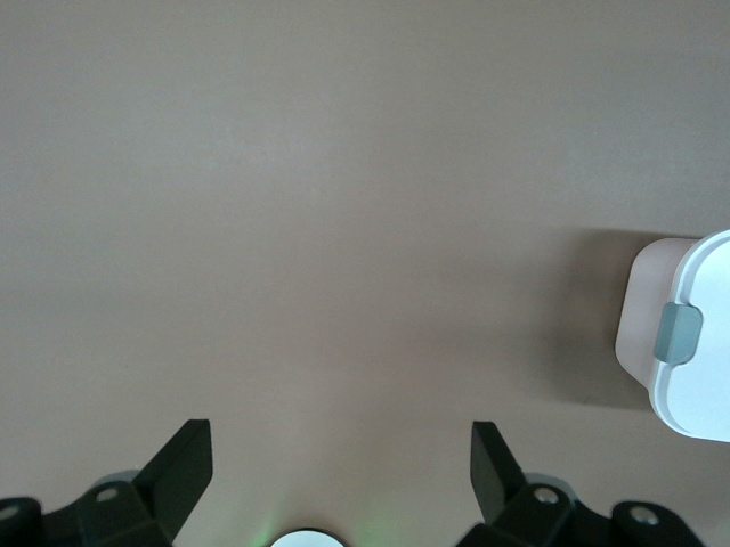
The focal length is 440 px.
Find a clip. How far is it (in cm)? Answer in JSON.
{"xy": [680, 334], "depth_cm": 46.1}
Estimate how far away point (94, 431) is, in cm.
67.2
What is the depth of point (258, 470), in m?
0.68
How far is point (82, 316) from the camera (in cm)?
64.0
